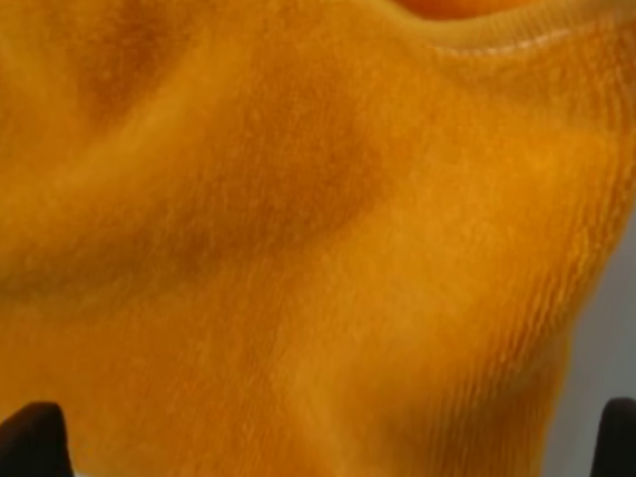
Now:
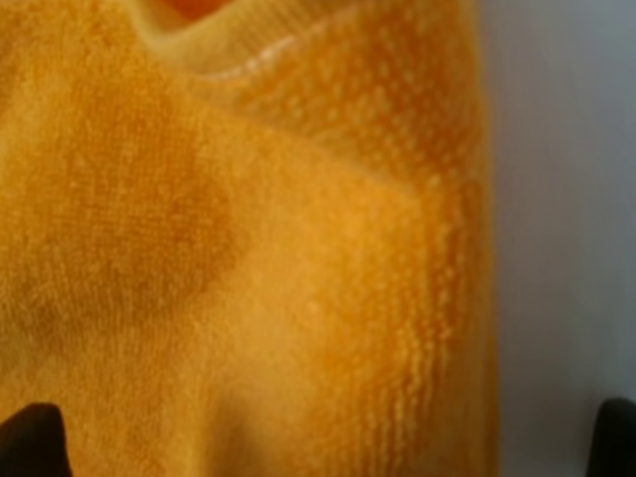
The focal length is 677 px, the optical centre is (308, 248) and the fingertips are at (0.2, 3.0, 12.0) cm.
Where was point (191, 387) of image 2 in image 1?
[311, 307]
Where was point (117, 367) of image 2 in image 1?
[242, 292]
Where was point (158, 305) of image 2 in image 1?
[293, 240]
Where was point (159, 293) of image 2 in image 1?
[298, 229]
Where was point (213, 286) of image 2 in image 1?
[348, 225]
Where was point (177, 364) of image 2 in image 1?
[299, 290]
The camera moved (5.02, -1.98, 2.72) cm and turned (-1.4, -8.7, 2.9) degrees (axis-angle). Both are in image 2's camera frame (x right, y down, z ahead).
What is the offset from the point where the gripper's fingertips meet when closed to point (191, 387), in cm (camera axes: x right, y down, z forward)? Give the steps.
Match in image 1: (311, 307)
Lens distortion: small
Corrected for the turn = (311, 307) rotated by (1.4, 8.7, -2.9) degrees = (417, 288)
Disparity in x = 417 − 191 = 226 px
Pixels from centre = 417 − 308 = 109 px
Depth = (focal length × move right − pixels from centre × move ahead) ÷ disparity = (677 × 5.02 − 109 × 2.72) ÷ 226 = (3398.54 − 296.48) ÷ 226 = 3102.06 ÷ 226 = 13.7 cm
Right of the camera = (x − centre x) × depth ÷ focal length = (191 − 308) × 13.7 ÷ 677 = -2.4 cm
Down from the camera = (y − centre y) × depth ÷ focal length = (387 − 248) × 13.7 ÷ 677 = 2.8 cm
From the fingertips = (right, down, depth) − fingertips = (-2.4, 2.8, 13.7) − (0.2, 3.0, 12.0) = (-2.6, -0.2, 1.7) cm
If I closed now, would that point be between the fingertips? no
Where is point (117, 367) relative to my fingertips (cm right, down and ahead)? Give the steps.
Match in image 1: (242, 292)
Lens distortion: small
Corrected for the turn = (242, 292) rotated by (1.4, 8.7, -2.9) degrees = (347, 276)
Disparity in x = 347 − 117 = 230 px
Pixels from centre = 347 − 308 = 39 px
Depth = (focal length × move right − pixels from centre × move ahead) ÷ disparity = (677 × 5.02 − 39 × 2.72) ÷ 230 = (3398.54 − 106.08) ÷ 230 = 3292.46 ÷ 230 = 14.3 cm
Right of the camera = (x − centre x) × depth ÷ focal length = (117 − 308) × 14.3 ÷ 677 = -4.0 cm
Down from the camera = (y − centre y) × depth ÷ focal length = (367 − 248) × 14.3 ÷ 677 = 2.5 cm
From the fingertips = (right, down, depth) − fingertips = (-4.0, 2.5, 14.3) − (0.2, 3.0, 12.0) = (-4.2, -0.5, 2.3) cm
If I closed now, would that point be between the fingertips? no
